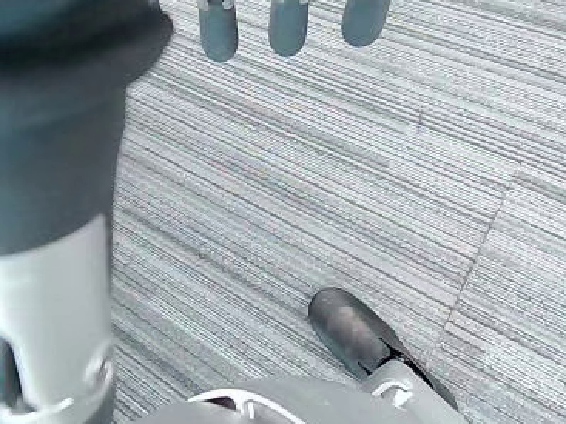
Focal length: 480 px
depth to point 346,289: 584 mm
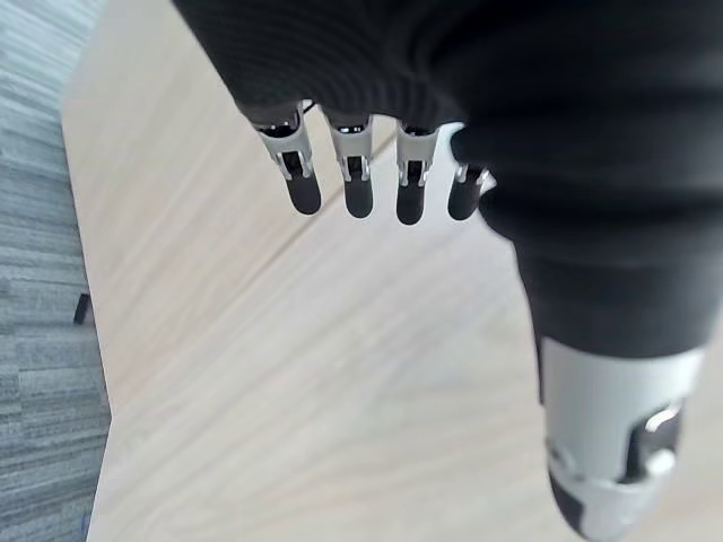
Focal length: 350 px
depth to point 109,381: 588 mm
